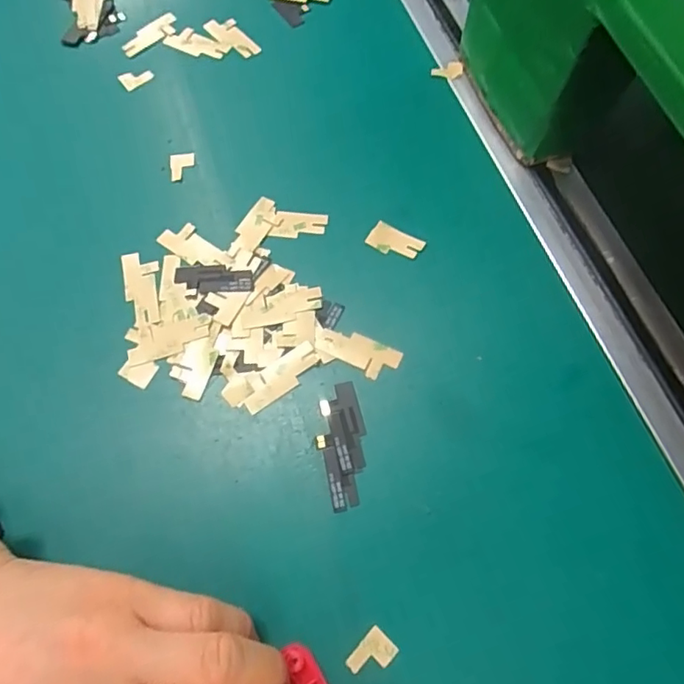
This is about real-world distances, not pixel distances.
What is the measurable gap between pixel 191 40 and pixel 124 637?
0.323 metres

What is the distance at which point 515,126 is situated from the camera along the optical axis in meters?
0.288

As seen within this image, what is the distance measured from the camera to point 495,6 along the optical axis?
27.3cm

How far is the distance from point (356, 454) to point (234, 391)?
0.208 ft

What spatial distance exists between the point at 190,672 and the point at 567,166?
0.962 feet

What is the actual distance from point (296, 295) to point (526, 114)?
148mm

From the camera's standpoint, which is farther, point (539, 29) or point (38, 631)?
point (539, 29)

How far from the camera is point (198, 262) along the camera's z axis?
0.277 meters

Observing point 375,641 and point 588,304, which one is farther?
point 588,304

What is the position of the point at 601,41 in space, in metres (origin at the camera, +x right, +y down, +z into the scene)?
(0.107, -0.124, 0.223)

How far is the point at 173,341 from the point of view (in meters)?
0.260

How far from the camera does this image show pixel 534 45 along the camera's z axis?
250 mm

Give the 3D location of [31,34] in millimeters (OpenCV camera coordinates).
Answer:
(-533, -529, 929)

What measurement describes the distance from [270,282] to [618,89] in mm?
193

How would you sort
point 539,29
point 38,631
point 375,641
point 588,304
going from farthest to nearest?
point 588,304
point 539,29
point 375,641
point 38,631

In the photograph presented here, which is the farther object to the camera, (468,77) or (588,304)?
(468,77)

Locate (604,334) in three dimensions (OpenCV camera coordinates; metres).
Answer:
(0.128, -0.004, 0.263)

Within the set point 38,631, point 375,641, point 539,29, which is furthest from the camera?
point 539,29

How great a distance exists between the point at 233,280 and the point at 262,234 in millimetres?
31

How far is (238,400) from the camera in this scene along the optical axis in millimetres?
251

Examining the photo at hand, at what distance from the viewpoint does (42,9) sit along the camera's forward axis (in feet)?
2.871

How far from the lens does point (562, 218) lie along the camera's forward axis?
0.929 ft

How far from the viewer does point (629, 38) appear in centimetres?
20.4
